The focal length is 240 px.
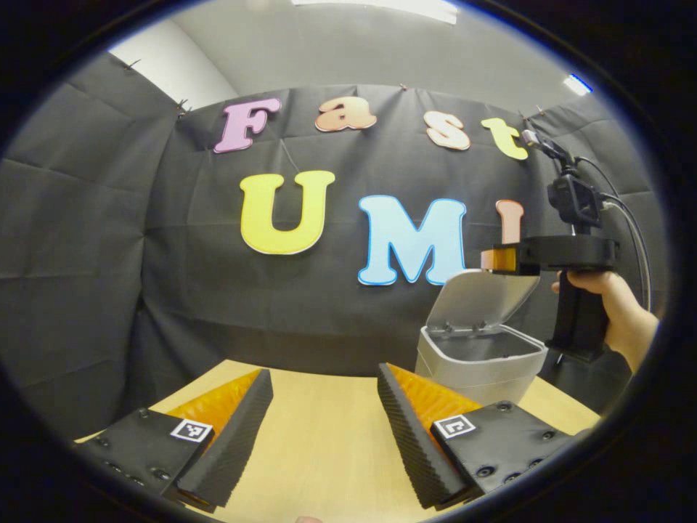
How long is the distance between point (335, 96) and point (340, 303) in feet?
2.558

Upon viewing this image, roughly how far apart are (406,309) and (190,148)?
0.947 metres

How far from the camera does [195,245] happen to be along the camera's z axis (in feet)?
1.968

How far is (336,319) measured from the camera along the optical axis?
0.603 meters

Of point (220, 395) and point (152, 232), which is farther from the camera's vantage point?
point (152, 232)

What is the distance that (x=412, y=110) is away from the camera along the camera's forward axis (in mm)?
613

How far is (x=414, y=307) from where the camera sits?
1.980ft

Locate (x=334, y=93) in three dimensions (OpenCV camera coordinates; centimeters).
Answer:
(-2.3, -68.0, 62.4)

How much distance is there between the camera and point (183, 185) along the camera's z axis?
604 mm

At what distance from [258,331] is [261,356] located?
0.089 m

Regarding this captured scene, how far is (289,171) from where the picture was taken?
0.613 metres

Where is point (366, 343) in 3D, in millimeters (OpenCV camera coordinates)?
(54, 257, 606)

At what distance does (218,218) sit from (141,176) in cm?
40.8

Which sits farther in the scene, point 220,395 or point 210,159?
point 210,159

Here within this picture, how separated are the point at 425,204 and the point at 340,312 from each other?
15.97 inches

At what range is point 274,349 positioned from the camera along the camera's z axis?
1.958 feet

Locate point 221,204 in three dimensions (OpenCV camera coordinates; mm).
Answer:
(-381, -201, 611)

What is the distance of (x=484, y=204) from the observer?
60.5 centimetres

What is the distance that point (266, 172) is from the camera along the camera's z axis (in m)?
0.614

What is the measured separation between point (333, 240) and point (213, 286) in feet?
1.256

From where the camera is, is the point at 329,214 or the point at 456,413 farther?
the point at 329,214
